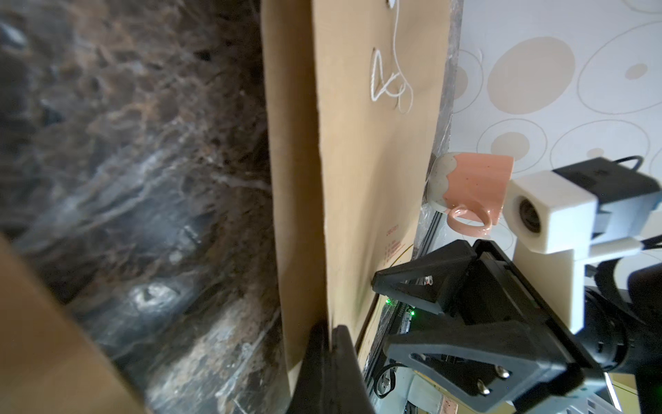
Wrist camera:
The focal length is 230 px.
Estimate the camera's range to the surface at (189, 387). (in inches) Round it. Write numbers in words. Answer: three inches
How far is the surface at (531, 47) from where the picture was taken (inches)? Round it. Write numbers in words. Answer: fourteen inches
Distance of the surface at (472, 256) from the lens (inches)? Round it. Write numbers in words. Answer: seven inches
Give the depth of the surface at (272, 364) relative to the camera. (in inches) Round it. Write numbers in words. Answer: five inches
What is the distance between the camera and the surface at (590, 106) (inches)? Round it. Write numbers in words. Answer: fourteen inches
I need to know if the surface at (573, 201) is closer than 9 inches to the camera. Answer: yes
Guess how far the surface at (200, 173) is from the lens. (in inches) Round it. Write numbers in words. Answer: three inches
